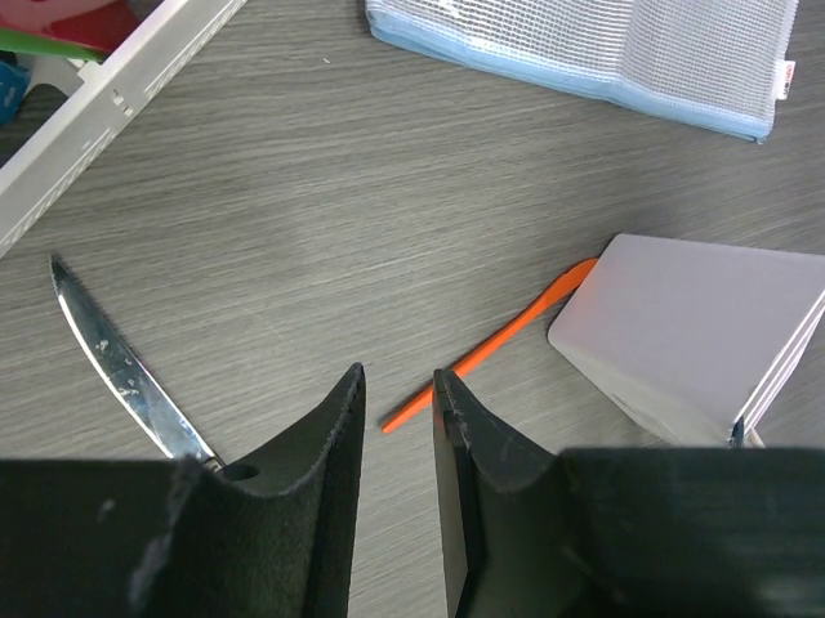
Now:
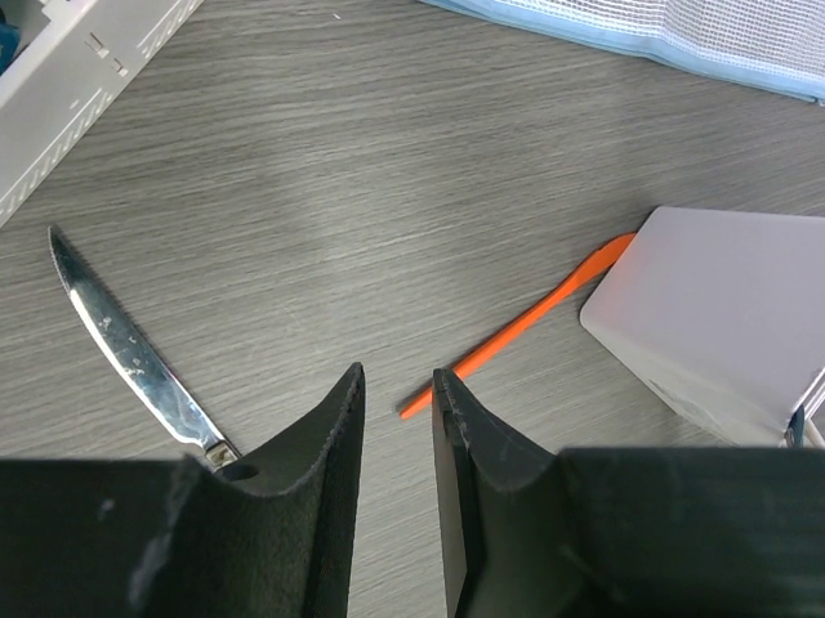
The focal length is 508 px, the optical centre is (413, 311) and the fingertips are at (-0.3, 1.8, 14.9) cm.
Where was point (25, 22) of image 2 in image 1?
[38, 68]
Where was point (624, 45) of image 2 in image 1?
[586, 89]
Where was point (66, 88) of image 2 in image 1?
[84, 133]
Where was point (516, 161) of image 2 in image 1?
[489, 193]
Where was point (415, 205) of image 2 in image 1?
[397, 233]
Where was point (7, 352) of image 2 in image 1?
[5, 374]
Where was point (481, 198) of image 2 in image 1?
[458, 227]
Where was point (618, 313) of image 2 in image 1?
[583, 332]
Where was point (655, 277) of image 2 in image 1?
[616, 299]
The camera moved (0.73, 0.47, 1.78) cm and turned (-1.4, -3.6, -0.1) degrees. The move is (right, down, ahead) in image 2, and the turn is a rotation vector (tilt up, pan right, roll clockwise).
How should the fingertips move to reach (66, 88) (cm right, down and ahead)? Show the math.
Match in image 1: (84, 133)
Lens distortion: small
Without the rotation = (84, 133) rotated by (1.4, 3.6, 0.1) degrees = (125, 125)
Parallax in x = 125 - 66 = 59 px
Pixels from centre = 125 - 413 = -288 px
Depth = (focal length × move right - pixels from centre × move ahead) / parallax = (508 × 0.73 - (-288) × 1.78) / 59 = (370.84 - (-512.64)) / 59 = 883.48 / 59 = 15.0 cm
Right of the camera ≈ -10.4 cm
Down from the camera ≈ -6.7 cm
Offset = (right, down, depth) - fingertips = (-10.4, -6.7, 15.0) - (-0.3, 1.8, 14.9) = (-10.1, -8.5, 0.1) cm
Between the fingers? no
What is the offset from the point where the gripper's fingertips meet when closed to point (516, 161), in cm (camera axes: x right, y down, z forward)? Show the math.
Match in image 1: (489, 193)
Lens distortion: small
Without the rotation = (489, 193) rotated by (1.4, 3.6, 0.1) degrees = (523, 179)
Parallax in y = 179 - 161 = 18 px
Pixels from centre = 179 - 311 = -132 px
Depth = (focal length × move down - pixels from centre × move ahead) / parallax = (508 × 0.47 - (-132) × 1.78) / 18 = (238.76 - (-234.96)) / 18 = 473.72 / 18 = 26.3 cm
Right of the camera = (x - centre x) × depth / focal length = (516 - 413) × 26.3 / 508 = 5.3 cm
Down from the camera = (y - centre y) × depth / focal length = (161 - 311) × 26.3 / 508 = -7.8 cm
Offset = (right, down, depth) - fingertips = (5.3, -7.8, 26.3) - (-0.3, 1.8, 14.9) = (5.6, -9.6, 11.4) cm
Between the fingers? no
